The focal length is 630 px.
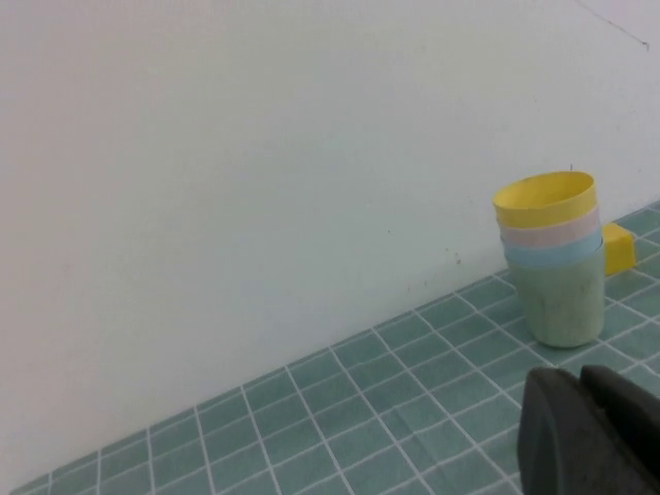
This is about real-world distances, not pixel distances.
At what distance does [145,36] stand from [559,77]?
412 millimetres

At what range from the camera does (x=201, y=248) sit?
597mm

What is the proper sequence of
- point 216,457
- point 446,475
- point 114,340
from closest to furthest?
point 446,475, point 216,457, point 114,340

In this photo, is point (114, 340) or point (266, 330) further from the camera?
point (266, 330)

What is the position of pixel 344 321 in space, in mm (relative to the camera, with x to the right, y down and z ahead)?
(13, 71, 670)

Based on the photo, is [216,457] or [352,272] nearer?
[216,457]

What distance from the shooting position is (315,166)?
0.60 metres

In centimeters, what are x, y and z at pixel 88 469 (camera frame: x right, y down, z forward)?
(-23.1, 20.4, 59.9)

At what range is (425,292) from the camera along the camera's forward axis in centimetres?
69.0

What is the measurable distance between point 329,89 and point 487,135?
0.18 meters

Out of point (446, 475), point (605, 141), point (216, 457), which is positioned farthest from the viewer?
point (605, 141)

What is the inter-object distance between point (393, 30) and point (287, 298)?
11.00 inches

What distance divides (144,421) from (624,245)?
1.657 feet

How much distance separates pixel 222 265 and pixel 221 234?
0.03 m

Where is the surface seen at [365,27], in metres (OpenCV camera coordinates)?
(0.030, -0.209, 0.578)

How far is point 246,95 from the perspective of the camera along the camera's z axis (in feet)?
1.85

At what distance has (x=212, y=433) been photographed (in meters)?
0.59

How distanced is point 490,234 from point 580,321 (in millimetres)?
181

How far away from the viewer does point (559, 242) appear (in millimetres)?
501

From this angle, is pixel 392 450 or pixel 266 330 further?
pixel 266 330

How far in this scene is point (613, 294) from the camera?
601mm

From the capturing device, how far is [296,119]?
1.921 ft

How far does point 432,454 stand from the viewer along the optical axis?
48.0cm
